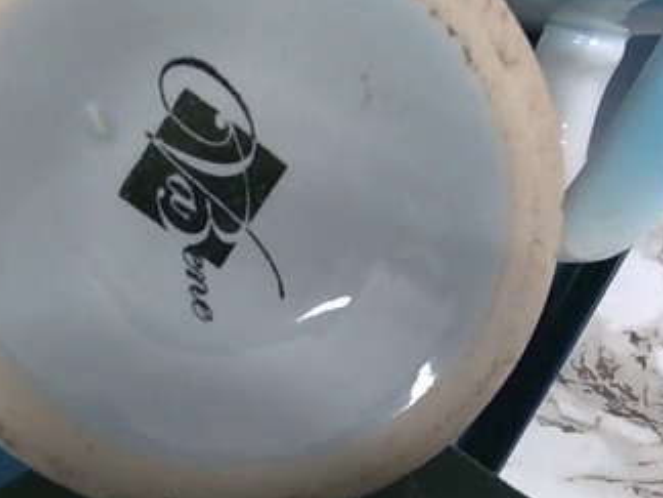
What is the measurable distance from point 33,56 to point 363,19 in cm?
3.1

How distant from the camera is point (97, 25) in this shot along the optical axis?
0.074 metres

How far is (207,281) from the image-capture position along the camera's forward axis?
0.274 feet

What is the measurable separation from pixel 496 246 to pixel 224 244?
28 mm

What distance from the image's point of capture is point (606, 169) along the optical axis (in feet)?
0.390

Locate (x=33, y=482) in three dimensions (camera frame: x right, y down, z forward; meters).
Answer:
(-0.034, 0.027, 0.090)

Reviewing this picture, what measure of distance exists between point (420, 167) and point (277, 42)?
0.019 meters

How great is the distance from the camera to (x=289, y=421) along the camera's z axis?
0.084 metres

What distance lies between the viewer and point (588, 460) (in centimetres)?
19.5

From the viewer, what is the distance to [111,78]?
76 mm

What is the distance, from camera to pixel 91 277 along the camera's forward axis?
81 millimetres

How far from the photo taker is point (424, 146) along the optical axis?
0.263ft

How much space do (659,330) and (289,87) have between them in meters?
0.140

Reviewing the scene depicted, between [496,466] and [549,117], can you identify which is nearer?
[549,117]

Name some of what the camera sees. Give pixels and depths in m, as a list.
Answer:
- pale grey-blue mug (213, 193): 0.082 m

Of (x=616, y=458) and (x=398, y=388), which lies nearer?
(x=398, y=388)

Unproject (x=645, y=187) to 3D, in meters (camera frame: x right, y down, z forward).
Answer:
(0.045, -0.009, 0.116)
